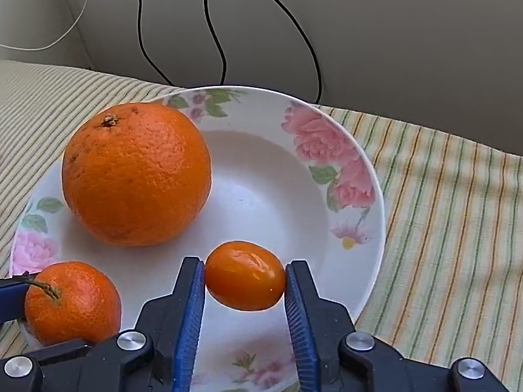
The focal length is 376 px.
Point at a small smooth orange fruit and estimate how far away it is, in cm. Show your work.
Position in the image: (245, 274)
Opposite edges: (244, 242), (244, 311)
Apparent size = 311 - 242 = 69 px
True size ≈ 2.2 cm
Distance = focal length * true size / apparent size = 376 * 2.2 / 69 = 12.0 cm
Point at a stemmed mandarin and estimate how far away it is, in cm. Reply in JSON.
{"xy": [71, 301], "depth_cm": 11.4}
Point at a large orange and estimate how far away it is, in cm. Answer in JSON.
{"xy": [135, 174], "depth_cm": 14.7}
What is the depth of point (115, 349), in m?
0.072
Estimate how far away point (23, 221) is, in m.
0.174
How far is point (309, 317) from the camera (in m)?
0.087
